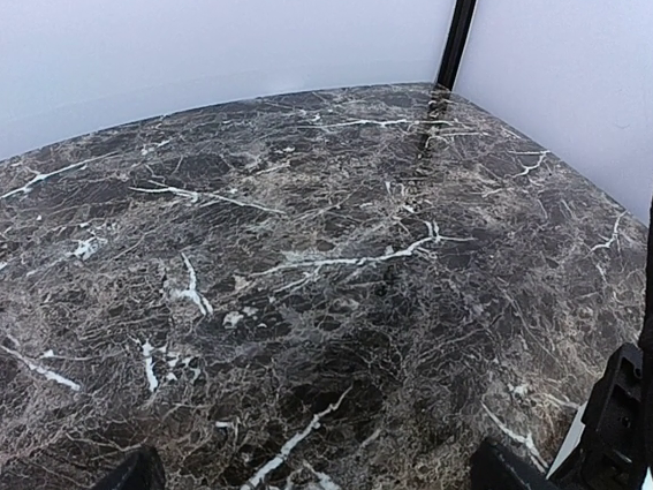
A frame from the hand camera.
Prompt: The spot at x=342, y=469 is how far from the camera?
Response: It's 21.0 cm away.

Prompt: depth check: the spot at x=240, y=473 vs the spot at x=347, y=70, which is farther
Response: Looks like the spot at x=347, y=70.

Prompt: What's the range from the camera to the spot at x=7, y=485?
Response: It's about 15.5 cm away.

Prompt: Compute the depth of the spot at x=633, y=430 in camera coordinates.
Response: Close to 12.1 cm.

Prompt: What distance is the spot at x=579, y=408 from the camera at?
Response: 25.2 cm from the camera.

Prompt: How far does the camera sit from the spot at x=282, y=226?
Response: I'd say 36.5 cm.

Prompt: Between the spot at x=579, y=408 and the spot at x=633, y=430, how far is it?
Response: approx 15.7 cm

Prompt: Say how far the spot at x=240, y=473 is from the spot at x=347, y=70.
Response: 67.5 cm or so.

